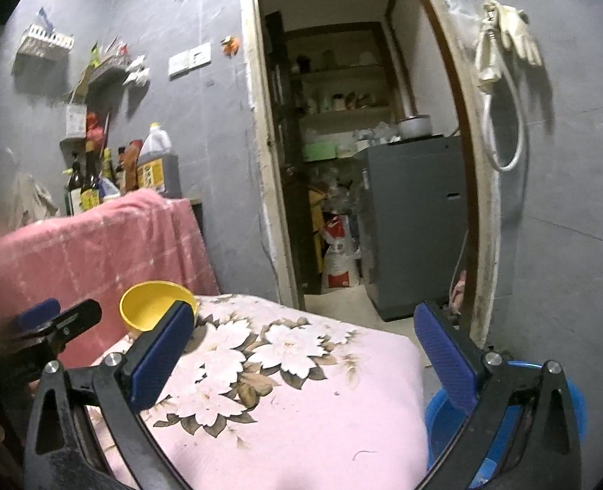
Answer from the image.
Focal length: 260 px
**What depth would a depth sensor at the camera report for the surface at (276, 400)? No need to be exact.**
About 279 millimeters

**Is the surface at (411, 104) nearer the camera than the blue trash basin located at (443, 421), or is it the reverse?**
The blue trash basin located at (443, 421)

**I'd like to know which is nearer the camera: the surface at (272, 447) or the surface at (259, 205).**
The surface at (272, 447)

